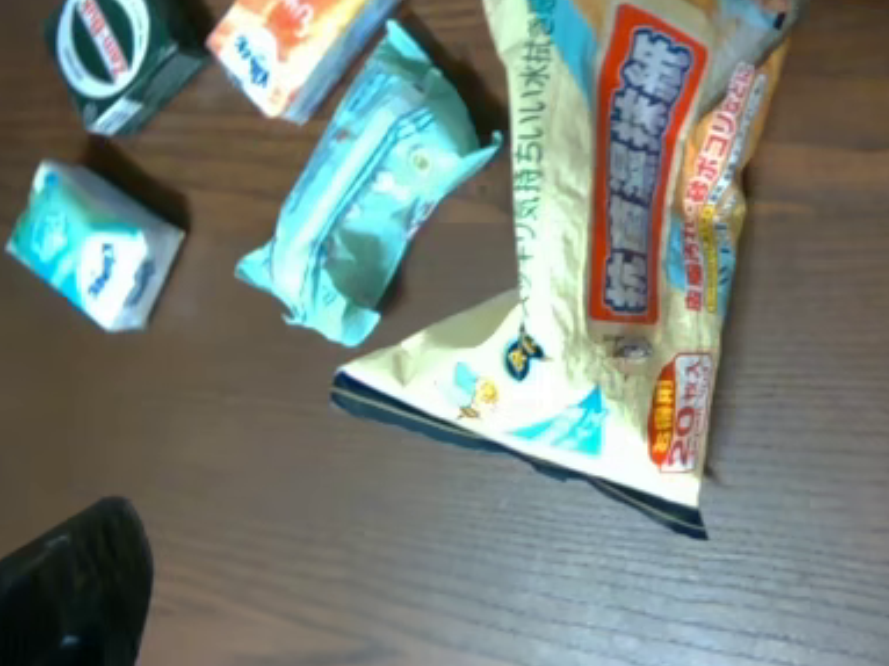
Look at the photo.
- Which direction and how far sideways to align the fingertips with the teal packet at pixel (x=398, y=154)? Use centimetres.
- 4.1 centimetres to the left
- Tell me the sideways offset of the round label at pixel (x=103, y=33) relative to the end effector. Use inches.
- 7.3 inches to the left
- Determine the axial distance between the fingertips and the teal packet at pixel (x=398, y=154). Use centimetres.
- 19.7 centimetres
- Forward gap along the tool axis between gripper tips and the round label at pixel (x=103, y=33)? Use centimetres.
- 28.1 centimetres
